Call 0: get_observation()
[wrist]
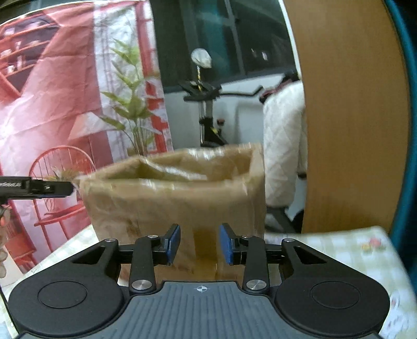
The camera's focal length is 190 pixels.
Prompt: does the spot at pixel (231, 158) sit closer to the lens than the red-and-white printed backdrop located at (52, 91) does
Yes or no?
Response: yes

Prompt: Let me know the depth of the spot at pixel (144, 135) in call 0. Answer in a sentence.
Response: The range from the camera to the spot at pixel (144, 135) in call 0 is 111.0 cm.

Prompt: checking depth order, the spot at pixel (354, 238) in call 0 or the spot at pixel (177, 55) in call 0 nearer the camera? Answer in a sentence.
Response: Of the spot at pixel (354, 238) in call 0 and the spot at pixel (177, 55) in call 0, nearest the camera position is the spot at pixel (354, 238) in call 0.

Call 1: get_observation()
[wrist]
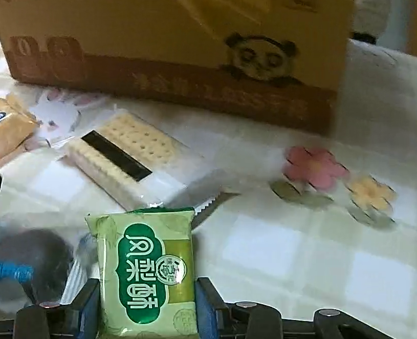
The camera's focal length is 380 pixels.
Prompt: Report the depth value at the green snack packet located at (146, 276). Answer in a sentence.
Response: The camera is separated from the green snack packet located at (146, 276) by 12.7 cm.

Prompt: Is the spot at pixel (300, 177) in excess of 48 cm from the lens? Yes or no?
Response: no

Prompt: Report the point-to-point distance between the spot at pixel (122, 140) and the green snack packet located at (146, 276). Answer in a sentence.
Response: The estimated distance from the green snack packet located at (146, 276) to the spot at pixel (122, 140) is 12.1 cm.

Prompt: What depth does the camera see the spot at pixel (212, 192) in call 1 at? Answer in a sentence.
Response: The camera's distance to the spot at pixel (212, 192) in call 1 comes out to 20.8 cm.

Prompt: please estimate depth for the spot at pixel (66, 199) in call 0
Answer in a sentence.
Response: The estimated depth of the spot at pixel (66, 199) in call 0 from the camera is 88.4 cm.

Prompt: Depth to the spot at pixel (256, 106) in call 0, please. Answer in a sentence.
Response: From the look of it, the spot at pixel (256, 106) in call 0 is 125.1 cm from the camera.

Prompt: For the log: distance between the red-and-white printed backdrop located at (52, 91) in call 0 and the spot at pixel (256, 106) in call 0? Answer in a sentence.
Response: The vector from the red-and-white printed backdrop located at (52, 91) in call 0 to the spot at pixel (256, 106) in call 0 has a length of 129.0 cm.

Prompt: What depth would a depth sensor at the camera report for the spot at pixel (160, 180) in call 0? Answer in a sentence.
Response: The spot at pixel (160, 180) in call 0 has a depth from the camera of 44.8 cm.

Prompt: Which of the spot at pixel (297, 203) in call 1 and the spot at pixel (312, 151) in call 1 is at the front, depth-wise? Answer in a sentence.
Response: Depth-wise, of the spot at pixel (297, 203) in call 1 and the spot at pixel (312, 151) in call 1, the nearer is the spot at pixel (297, 203) in call 1.

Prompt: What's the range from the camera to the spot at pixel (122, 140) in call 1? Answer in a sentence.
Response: The z-distance from the camera to the spot at pixel (122, 140) in call 1 is 23.0 cm.

